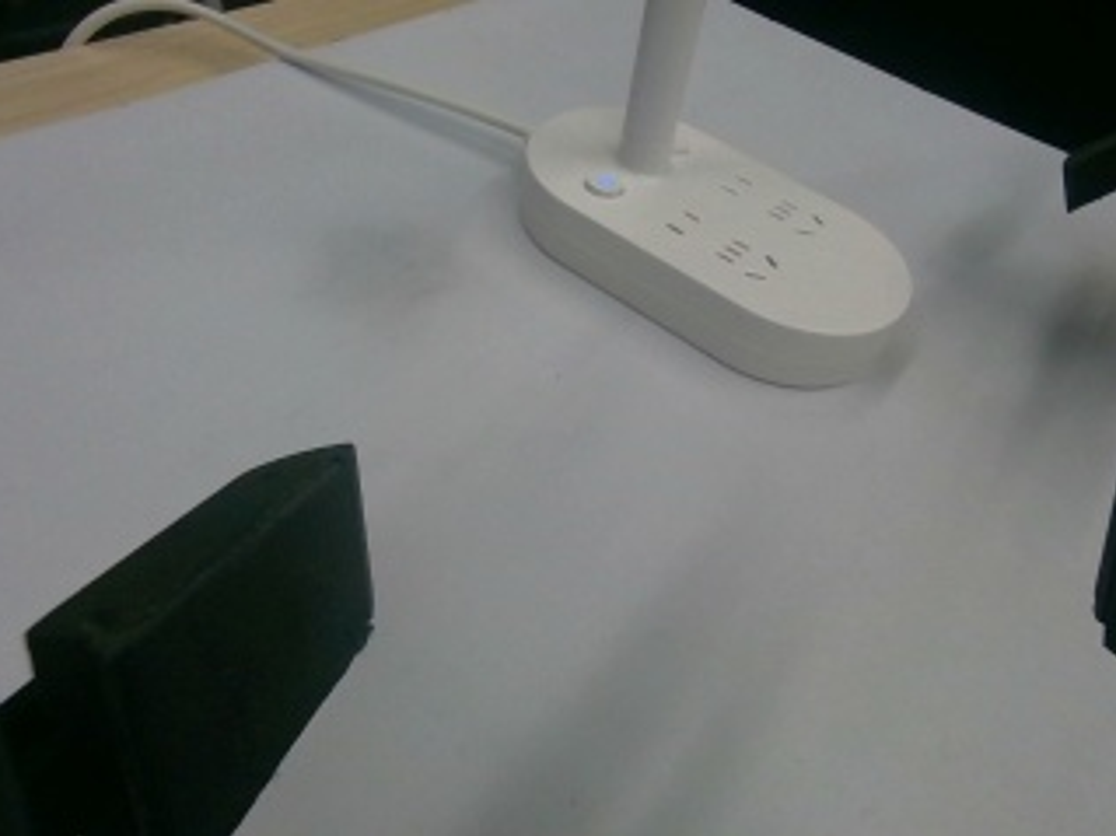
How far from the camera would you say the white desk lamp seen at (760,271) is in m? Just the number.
0.299
